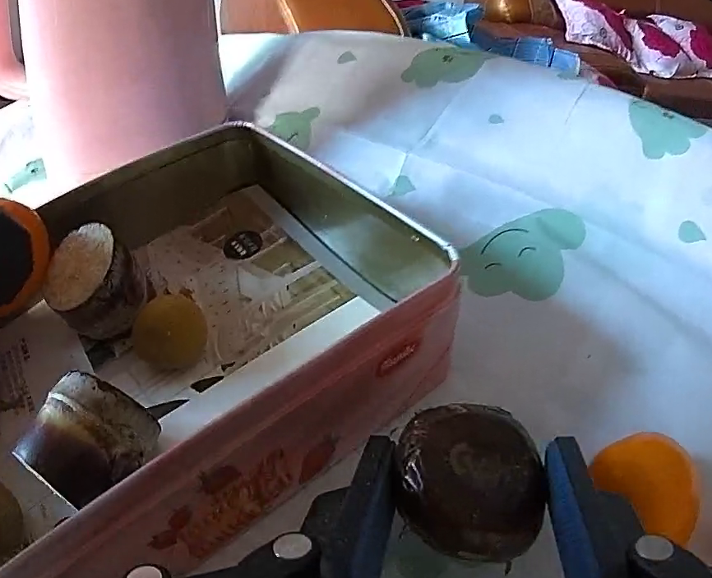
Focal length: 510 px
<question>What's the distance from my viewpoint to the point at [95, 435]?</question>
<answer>About 12.3 centimeters.</answer>
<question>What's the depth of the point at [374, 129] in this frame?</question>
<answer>About 28.3 centimeters.</answer>
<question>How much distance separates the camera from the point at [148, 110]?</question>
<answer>About 26.7 centimeters.</answer>
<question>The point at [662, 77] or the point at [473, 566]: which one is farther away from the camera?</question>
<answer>The point at [662, 77].</answer>
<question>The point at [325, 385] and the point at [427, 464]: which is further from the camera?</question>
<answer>The point at [325, 385].</answer>
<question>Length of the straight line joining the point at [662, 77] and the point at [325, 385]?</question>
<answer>About 247.9 centimeters.</answer>
